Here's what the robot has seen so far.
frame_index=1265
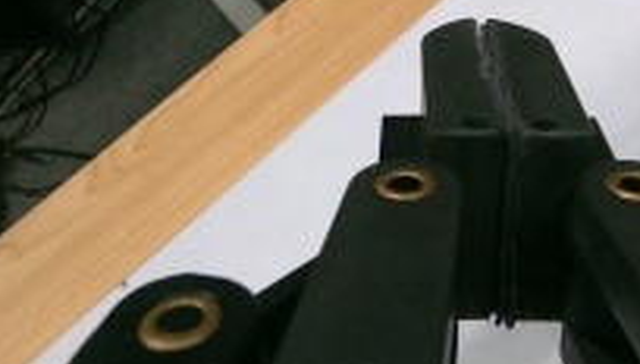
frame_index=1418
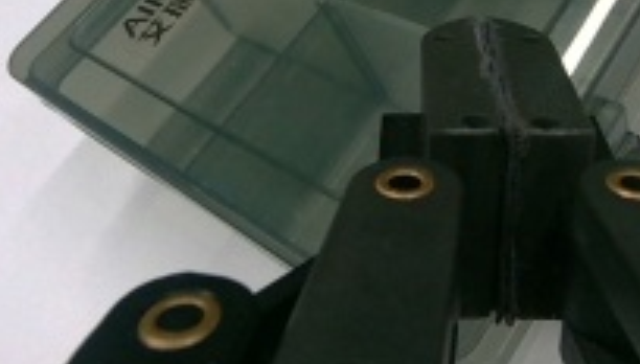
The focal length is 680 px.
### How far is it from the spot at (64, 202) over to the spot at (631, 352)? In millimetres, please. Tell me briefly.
I get 181 mm.

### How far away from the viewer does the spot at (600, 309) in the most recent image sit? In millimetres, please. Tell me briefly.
75 mm from the camera.

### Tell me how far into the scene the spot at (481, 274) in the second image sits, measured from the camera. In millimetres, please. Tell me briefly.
Its depth is about 92 mm.

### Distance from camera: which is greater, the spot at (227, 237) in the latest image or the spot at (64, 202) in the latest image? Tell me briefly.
Looks like the spot at (64, 202) in the latest image.

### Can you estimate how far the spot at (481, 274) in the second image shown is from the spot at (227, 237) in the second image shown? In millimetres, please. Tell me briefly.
roughly 102 mm

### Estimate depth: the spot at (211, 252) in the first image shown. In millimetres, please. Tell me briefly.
282 mm.

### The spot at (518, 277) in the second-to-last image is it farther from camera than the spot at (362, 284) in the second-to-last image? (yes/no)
yes

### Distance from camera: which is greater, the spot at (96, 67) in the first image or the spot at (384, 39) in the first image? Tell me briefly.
The spot at (96, 67) in the first image, by depth.

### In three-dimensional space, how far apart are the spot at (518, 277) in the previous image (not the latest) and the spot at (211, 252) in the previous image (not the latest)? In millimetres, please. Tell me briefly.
My estimate is 203 mm.

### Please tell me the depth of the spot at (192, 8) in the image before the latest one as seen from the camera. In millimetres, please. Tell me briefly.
Around 1586 mm.

